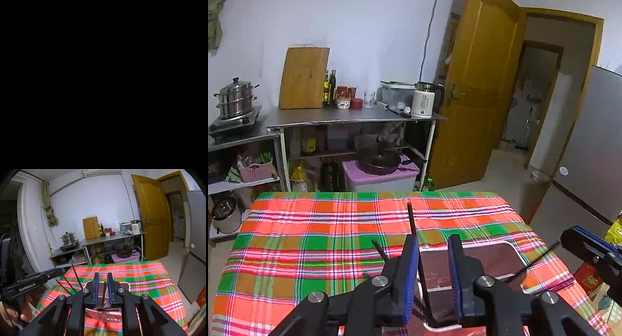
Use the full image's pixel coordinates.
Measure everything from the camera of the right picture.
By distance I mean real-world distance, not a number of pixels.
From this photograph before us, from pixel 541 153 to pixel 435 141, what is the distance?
1.99m

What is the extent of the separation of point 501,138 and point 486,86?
199.3cm

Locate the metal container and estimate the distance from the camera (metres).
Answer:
(501,263), 0.268 metres

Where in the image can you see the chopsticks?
(412,219)

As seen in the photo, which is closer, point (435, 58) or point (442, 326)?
point (442, 326)

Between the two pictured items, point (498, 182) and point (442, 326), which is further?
point (498, 182)

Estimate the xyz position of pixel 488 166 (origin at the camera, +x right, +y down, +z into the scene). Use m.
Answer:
(0.963, -0.022, 2.666)

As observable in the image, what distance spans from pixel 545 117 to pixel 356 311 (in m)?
3.24

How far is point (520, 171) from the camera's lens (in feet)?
8.99

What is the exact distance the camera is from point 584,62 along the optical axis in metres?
1.84

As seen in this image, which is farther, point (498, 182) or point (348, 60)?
point (498, 182)

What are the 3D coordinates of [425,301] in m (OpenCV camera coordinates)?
(0.009, 0.146, 0.198)

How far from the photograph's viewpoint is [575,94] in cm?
207.9

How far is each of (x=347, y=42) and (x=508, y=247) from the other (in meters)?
1.58

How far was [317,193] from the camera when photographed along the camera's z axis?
0.53m

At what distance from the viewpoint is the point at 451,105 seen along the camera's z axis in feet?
5.19

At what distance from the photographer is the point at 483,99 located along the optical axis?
1.74 m

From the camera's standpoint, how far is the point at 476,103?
1.72 metres

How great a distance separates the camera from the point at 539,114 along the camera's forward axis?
131.26 inches
